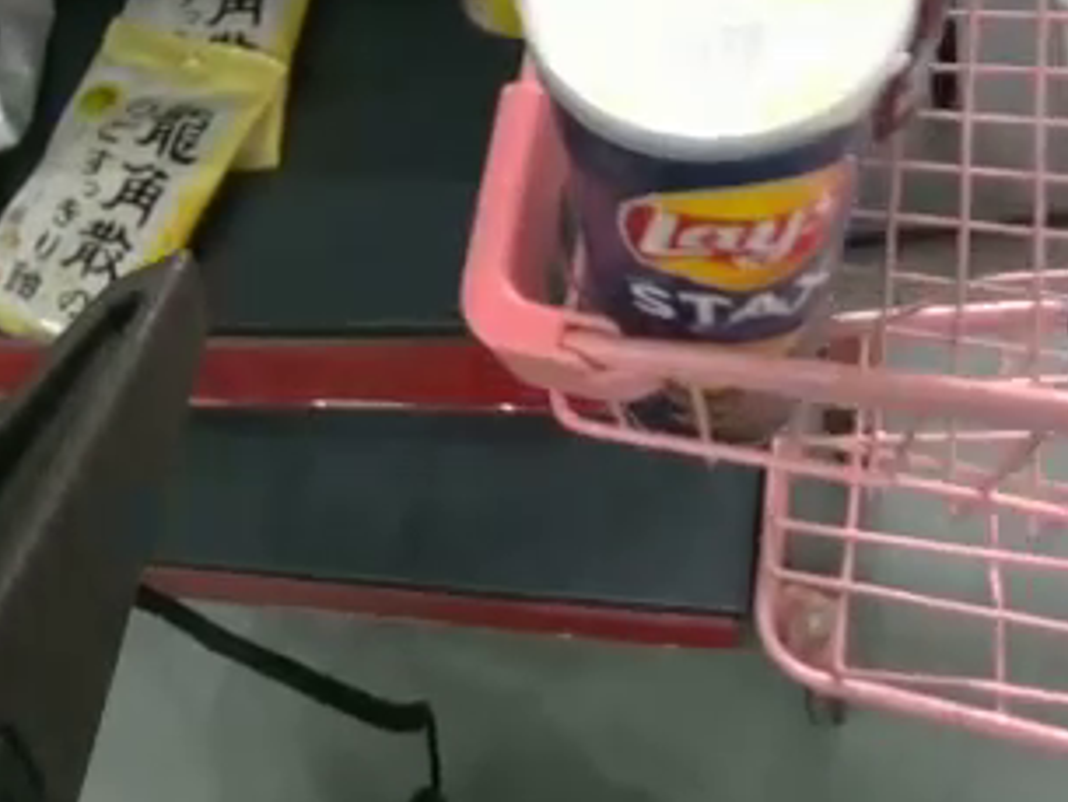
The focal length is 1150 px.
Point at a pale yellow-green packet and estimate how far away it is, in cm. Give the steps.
Location: (173, 99)
Edge pixels: (31, 339), (205, 43)
Apparent size = √((205 − 31)² + (339 − 43)²) = 343 px
Physical size ≈ 18.6 cm
Depth = focal length × physical size ÷ apparent size = 1150 × 18.6 ÷ 343 = 62.4 cm
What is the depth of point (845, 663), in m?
0.861
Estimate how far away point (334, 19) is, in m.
0.641
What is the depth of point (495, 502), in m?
0.921
